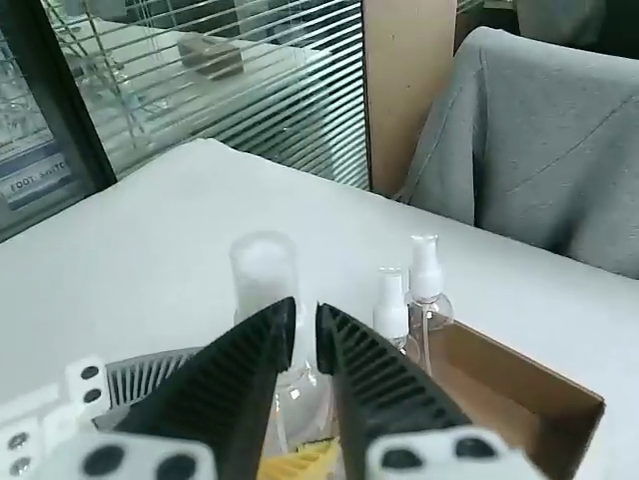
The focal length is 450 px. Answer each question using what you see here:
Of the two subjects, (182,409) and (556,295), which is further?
(556,295)

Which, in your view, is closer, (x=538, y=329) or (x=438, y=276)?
(x=438, y=276)

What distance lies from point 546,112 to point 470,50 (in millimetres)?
108

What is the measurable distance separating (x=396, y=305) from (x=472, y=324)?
0.188 meters

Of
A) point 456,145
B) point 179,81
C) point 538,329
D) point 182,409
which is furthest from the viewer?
point 179,81

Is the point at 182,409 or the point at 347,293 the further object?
the point at 347,293

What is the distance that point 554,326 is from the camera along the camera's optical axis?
42.9 cm

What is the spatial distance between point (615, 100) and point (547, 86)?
0.066m

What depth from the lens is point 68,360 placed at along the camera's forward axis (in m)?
0.437

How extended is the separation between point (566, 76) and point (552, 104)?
3.0 cm

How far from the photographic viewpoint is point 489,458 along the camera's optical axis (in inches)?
2.86

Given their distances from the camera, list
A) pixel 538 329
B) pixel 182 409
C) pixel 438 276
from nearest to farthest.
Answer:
1. pixel 182 409
2. pixel 438 276
3. pixel 538 329

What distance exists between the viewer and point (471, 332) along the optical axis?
35.6cm

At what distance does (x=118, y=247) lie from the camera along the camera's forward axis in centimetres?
57.2

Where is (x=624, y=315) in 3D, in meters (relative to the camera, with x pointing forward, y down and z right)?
(0.432, 0.072, 0.283)

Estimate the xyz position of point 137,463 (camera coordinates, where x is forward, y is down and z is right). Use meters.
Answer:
(0.070, 0.034, -0.030)

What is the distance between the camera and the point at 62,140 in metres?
0.661

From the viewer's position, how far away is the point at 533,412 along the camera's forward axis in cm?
35.8

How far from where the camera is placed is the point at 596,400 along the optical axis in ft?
0.998

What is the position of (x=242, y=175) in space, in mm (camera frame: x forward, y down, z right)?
(692, -99, -134)

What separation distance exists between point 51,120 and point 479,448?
73.4cm

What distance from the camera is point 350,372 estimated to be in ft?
0.328

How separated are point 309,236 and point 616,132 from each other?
1.118ft
